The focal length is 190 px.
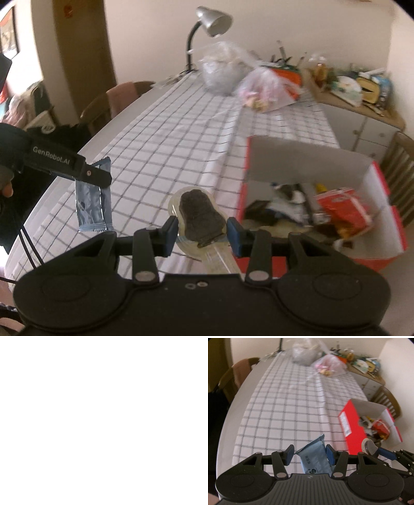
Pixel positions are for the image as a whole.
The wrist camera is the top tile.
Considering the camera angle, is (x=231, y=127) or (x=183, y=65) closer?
(x=231, y=127)

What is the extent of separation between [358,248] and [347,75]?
960 mm

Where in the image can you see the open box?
(372, 196)

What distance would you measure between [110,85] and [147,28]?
1.717 metres

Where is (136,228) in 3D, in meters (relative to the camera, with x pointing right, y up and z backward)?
(-0.120, -0.095, -0.323)

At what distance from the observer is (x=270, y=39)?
31.73 inches

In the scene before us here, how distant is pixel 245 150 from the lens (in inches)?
18.31

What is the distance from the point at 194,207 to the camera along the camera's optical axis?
0.493 feet

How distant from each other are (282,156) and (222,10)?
0.959 metres

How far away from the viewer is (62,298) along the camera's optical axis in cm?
3.6

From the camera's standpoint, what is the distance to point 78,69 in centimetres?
165.0

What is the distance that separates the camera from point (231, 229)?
11.4cm

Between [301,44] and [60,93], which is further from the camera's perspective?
[60,93]

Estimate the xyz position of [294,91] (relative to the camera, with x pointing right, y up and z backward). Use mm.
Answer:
(321, 302, -584)

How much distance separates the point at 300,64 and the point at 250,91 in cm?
55.0

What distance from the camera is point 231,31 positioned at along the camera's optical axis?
0.830 meters

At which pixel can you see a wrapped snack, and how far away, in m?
(200, 217), 0.146 m

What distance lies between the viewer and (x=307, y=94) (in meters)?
0.752

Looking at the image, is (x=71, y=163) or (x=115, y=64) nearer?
(x=71, y=163)
